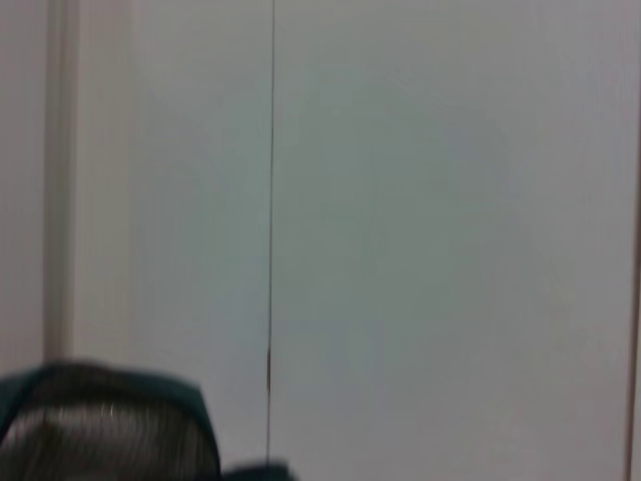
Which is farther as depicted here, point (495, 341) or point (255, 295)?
point (255, 295)

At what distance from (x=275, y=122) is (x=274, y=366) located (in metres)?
0.22

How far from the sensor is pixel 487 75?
382 millimetres

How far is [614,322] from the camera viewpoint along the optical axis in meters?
0.33

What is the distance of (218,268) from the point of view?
0.61 m

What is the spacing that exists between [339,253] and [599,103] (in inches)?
8.86

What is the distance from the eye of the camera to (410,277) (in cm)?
43.5

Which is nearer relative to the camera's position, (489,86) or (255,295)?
(489,86)

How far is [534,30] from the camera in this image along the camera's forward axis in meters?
0.36

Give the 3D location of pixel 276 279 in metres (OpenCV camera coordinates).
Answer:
(-0.045, 0.033, 0.546)

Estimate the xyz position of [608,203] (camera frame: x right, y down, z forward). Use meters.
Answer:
(0.152, -0.021, 0.331)

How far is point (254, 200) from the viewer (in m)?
0.56

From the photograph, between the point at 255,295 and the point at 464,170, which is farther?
the point at 255,295

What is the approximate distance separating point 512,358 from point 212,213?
1.137ft

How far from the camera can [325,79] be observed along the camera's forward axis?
1.619 feet

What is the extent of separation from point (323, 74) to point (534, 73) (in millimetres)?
189

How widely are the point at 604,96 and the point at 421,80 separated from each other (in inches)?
5.13

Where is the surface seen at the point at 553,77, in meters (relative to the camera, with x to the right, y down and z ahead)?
(0.129, -0.094, 0.350)

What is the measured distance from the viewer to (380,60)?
17.80 inches

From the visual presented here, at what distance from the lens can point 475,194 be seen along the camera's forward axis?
392 millimetres

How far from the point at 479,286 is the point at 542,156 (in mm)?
90
